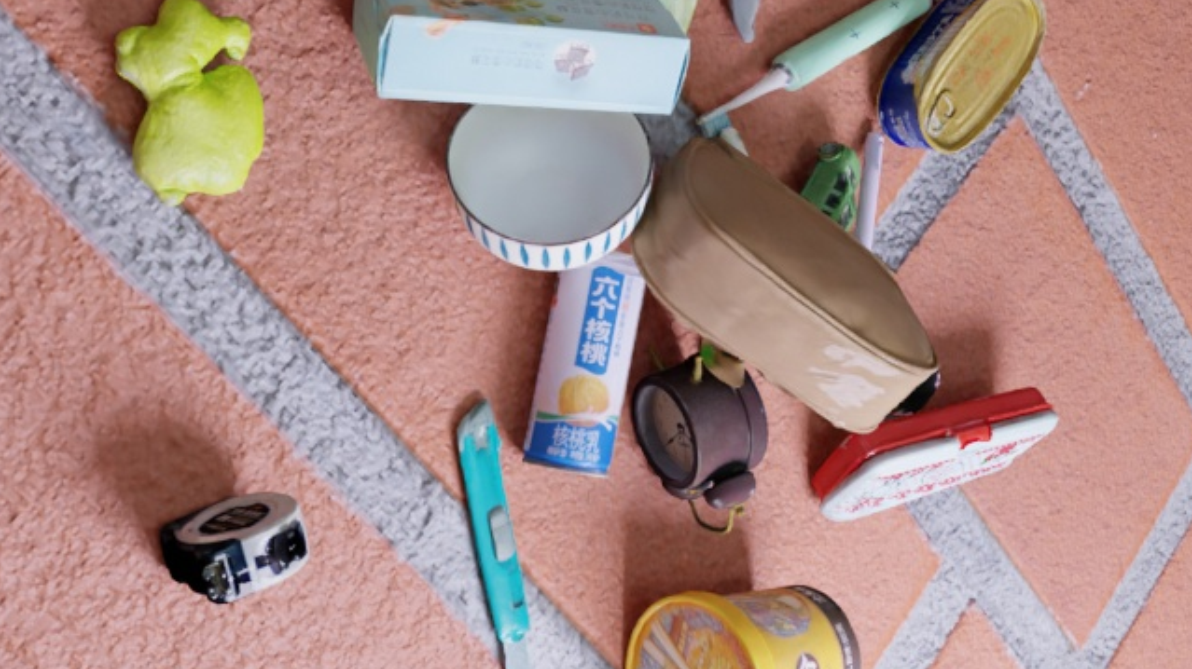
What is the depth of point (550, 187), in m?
0.954
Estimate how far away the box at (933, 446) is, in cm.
122.8
